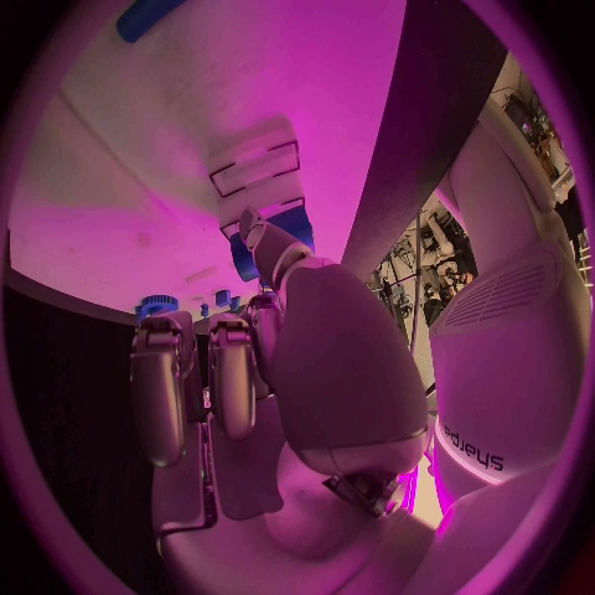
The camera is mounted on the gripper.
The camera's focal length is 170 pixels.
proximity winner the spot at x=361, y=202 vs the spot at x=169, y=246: the spot at x=169, y=246
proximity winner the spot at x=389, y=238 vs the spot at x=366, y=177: the spot at x=366, y=177
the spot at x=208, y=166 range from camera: 8.6 cm
